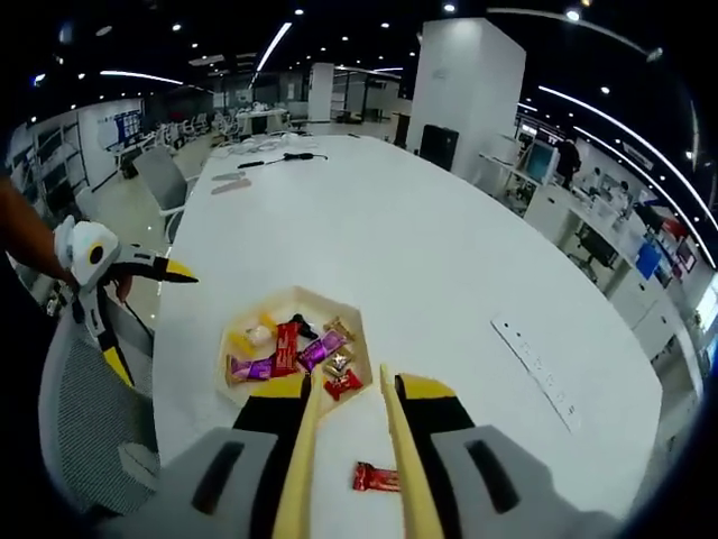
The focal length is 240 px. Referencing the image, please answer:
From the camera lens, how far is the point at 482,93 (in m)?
1.848

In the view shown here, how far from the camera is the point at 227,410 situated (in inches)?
9.14

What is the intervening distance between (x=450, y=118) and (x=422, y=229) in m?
2.566

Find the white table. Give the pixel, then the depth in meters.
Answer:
[426, 258], 0.507 meters

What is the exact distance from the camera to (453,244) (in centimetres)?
56.7

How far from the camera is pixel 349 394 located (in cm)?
25.7

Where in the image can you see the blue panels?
(653, 261)

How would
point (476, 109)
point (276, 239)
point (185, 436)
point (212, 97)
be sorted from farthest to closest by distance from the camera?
1. point (212, 97)
2. point (476, 109)
3. point (276, 239)
4. point (185, 436)

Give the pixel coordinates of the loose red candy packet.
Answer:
[376, 478]

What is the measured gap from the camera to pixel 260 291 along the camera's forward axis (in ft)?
1.278

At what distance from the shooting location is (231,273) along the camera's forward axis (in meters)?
0.413

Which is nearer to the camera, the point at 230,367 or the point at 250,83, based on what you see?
the point at 230,367

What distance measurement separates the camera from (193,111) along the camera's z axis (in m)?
4.224

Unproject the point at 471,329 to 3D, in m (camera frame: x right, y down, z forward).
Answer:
(0.203, 0.101, 0.370)

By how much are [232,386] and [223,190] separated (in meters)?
0.686

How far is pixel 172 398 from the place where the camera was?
0.219 m

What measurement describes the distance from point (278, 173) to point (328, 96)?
5.964 metres

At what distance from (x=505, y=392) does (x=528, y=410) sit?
6.0cm

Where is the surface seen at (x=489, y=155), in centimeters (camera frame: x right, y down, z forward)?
(155.2, -134.8, 217.9)

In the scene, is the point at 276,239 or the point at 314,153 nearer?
the point at 276,239
